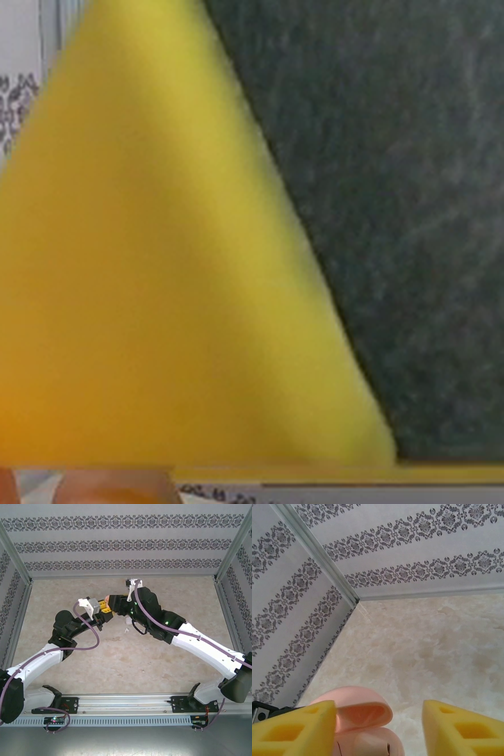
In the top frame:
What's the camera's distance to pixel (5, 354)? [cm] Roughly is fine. The depth is 6 centimeters.
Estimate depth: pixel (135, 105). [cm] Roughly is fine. Roughly 5 centimeters.
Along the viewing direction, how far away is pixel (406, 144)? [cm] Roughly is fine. Roughly 5 centimeters.
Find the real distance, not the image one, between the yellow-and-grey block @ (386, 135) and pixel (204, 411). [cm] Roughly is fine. About 2 centimeters apart.
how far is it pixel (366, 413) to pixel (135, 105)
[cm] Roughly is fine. About 2 centimeters apart.
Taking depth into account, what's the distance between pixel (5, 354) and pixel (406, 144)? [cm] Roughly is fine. Roughly 3 centimeters in a straight line.
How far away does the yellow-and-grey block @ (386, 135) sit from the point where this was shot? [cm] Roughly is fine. The depth is 5 centimeters.
